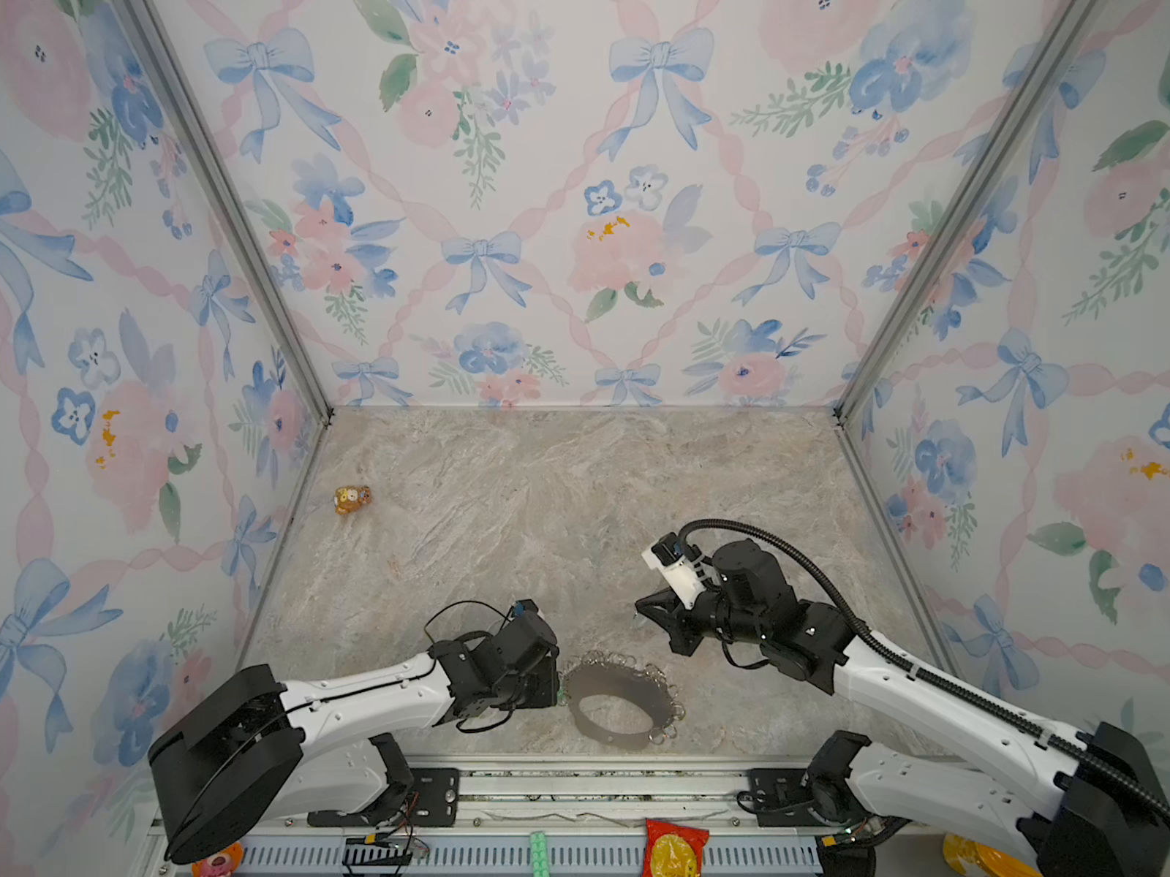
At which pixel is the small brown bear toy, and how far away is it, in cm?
(346, 499), 104.0 cm
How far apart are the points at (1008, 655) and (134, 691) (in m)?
1.23
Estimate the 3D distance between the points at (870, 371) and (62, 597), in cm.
136.9
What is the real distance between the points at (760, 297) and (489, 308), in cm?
52.5
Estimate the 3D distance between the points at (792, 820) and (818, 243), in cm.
92.0
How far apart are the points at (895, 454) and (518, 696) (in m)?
0.90
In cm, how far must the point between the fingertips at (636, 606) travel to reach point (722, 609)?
14.8
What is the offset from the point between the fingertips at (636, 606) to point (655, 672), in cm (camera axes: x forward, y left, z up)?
8.0, -4.2, -12.6
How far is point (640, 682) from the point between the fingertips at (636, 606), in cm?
16.0
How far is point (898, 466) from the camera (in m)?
1.09
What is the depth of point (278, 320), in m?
1.05
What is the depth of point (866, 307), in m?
1.06
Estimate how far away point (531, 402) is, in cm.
126.5
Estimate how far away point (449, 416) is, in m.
1.22
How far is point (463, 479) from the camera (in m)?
1.11
